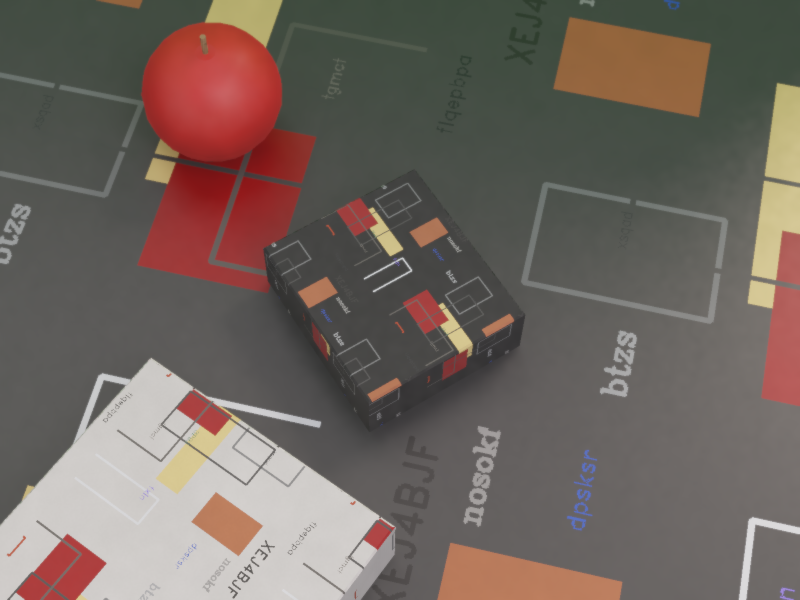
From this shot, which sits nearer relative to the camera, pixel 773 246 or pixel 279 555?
pixel 279 555

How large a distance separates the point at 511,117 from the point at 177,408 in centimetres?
21.4

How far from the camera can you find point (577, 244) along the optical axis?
0.621 meters

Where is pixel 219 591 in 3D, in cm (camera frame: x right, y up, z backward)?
(-6.5, -10.5, -51.2)

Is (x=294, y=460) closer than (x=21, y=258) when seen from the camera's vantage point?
Yes

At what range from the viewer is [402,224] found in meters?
0.590

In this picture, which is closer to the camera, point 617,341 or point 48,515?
point 48,515

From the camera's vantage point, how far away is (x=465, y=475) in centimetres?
56.9

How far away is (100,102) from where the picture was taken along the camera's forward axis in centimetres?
65.4

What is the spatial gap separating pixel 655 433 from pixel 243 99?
0.220m

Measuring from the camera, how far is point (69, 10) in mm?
680

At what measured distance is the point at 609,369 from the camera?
0.592m

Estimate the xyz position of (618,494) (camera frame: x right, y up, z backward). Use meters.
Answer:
(0.087, -0.077, -0.566)

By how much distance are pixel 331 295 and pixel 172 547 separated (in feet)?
0.395

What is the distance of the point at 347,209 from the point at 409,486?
118mm

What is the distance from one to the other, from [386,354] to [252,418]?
0.209ft

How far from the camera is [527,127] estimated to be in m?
0.650

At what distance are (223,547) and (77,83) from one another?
0.823ft

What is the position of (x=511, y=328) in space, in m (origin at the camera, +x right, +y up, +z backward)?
(0.045, -0.011, -0.575)

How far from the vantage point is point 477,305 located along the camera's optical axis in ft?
1.878

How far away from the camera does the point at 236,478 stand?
53.2 cm
